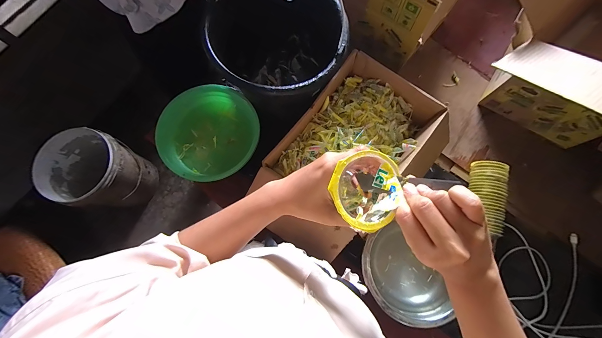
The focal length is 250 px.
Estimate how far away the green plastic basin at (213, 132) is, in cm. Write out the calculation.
Edge pixels: (154, 132), (259, 132)
Actual size ≈ 25.4 cm
Apparent size = 259 - 154 = 105 px
Distance = focal length · actual size / apparent size = 250 · 25.4 / 105 = 60.5 cm
